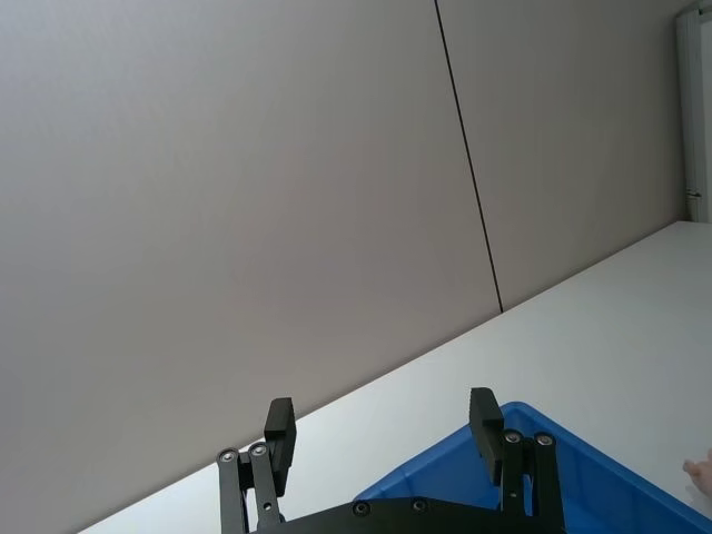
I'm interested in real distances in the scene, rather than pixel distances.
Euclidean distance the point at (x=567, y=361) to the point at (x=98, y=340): 0.544 m
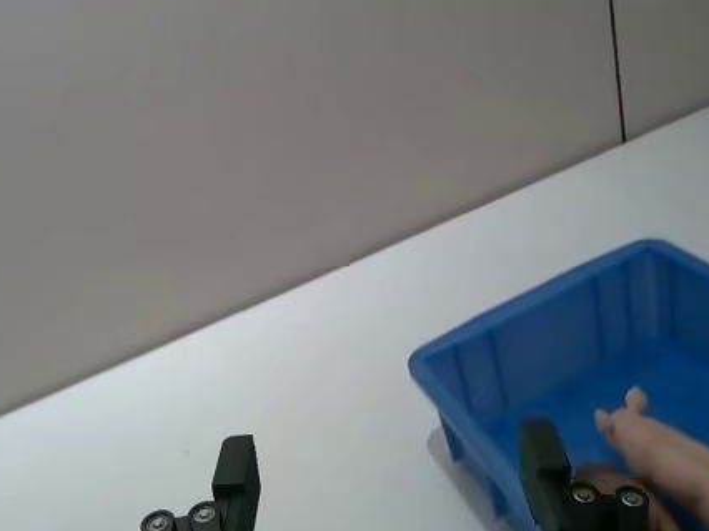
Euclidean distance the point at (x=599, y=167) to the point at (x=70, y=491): 0.537 m
